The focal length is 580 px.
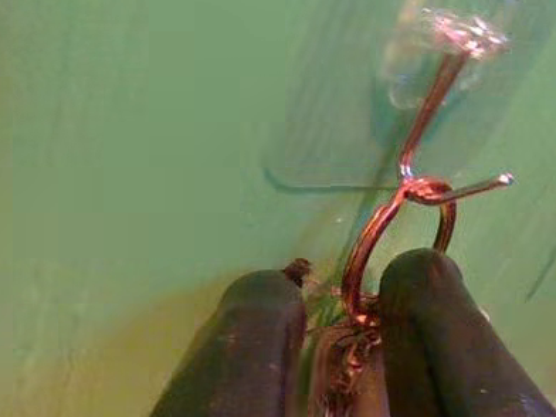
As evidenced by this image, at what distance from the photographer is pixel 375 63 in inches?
3.62

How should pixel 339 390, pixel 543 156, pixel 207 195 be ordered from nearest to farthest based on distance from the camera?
pixel 207 195 < pixel 339 390 < pixel 543 156

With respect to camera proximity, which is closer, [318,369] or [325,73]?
[325,73]

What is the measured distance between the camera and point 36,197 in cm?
7.6

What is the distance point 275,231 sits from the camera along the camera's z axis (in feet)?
0.339

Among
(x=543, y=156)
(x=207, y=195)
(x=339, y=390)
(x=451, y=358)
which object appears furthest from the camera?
(x=543, y=156)

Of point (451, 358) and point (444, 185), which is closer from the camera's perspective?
point (451, 358)

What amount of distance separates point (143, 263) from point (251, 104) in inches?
1.21

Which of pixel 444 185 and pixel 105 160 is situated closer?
pixel 105 160

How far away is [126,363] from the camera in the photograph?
10.4 centimetres

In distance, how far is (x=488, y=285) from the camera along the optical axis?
16.6 cm

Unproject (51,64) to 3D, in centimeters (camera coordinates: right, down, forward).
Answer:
(-2.6, -1.7, 6.7)

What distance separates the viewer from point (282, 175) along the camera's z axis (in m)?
0.095

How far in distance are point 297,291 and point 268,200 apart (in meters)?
0.016

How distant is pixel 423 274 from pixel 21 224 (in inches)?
2.34

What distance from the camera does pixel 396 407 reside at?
0.266 ft

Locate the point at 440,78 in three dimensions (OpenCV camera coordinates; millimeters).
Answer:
(28, -22, 99)

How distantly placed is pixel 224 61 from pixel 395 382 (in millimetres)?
52

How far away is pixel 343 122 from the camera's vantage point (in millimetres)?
96

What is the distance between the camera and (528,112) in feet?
0.407

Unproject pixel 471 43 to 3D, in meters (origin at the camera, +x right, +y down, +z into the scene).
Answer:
(0.034, -0.029, 0.099)
